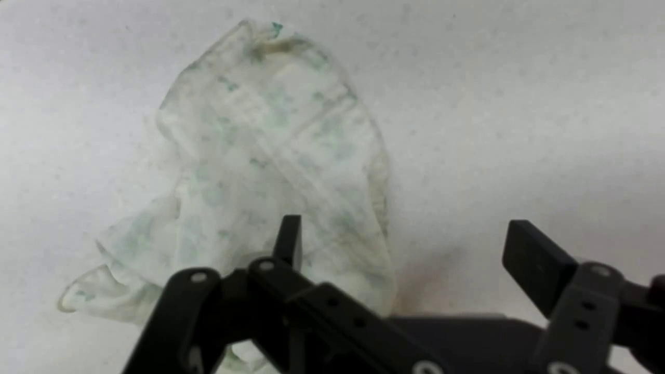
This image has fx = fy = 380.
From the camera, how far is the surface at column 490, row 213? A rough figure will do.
212 mm

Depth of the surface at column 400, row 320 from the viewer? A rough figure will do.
95 mm

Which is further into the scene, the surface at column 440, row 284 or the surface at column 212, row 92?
The surface at column 440, row 284

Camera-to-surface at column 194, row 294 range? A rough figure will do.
100 mm

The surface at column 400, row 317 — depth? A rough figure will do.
98 mm

